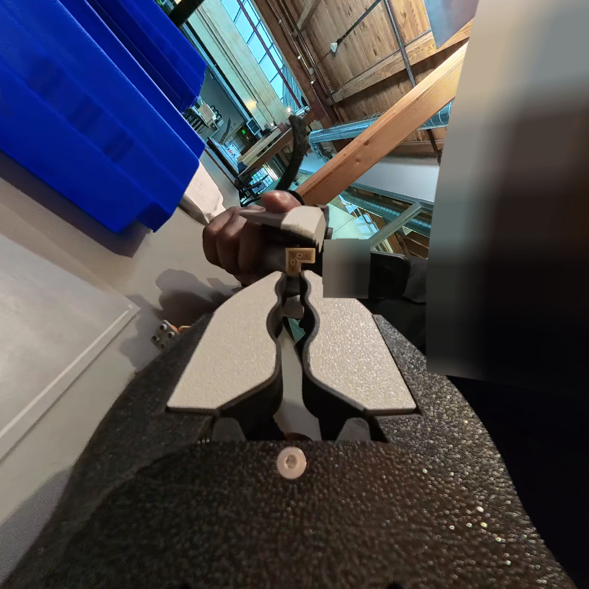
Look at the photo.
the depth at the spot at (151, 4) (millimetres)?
Its depth is about 389mm.
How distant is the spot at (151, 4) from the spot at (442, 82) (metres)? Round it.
Close to 1.80m.
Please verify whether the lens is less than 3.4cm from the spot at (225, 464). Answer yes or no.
no
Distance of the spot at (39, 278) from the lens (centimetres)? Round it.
Roughly 14cm from the viewpoint.
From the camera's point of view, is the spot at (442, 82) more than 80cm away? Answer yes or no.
yes
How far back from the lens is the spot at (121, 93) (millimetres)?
The camera is 166mm from the spot at (121, 93).
